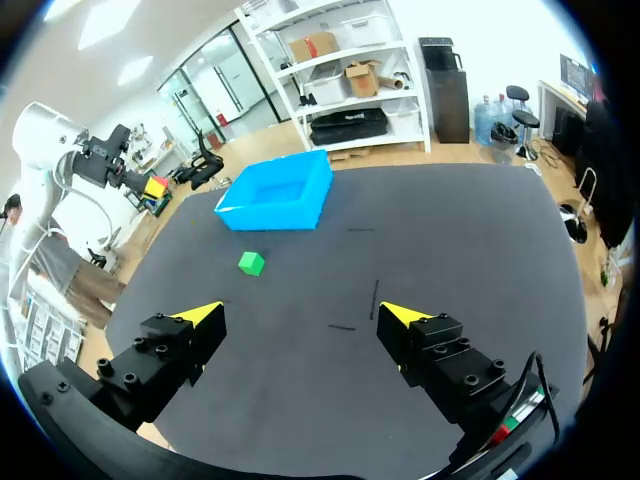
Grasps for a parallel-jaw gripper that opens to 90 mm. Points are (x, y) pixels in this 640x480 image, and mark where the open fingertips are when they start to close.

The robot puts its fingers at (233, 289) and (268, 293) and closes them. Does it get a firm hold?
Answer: No

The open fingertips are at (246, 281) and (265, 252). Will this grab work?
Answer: Yes

